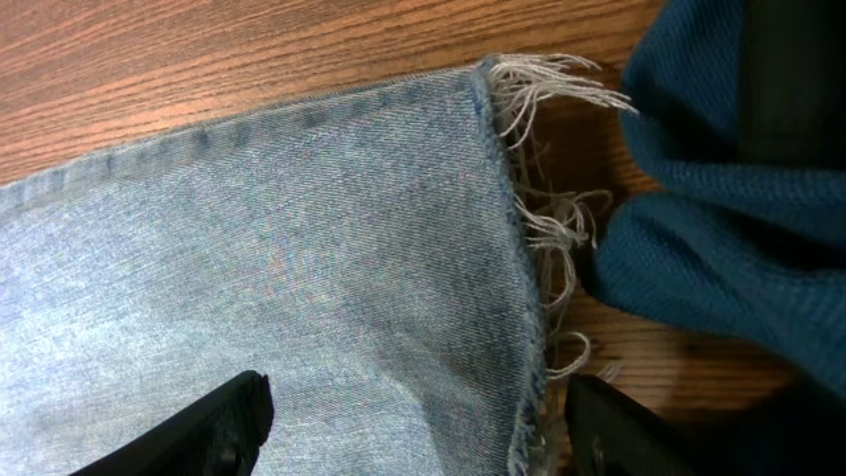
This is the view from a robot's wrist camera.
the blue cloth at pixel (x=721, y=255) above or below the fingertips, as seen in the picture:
Above
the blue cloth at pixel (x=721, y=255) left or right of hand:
Right
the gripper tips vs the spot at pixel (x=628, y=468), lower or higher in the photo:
Higher
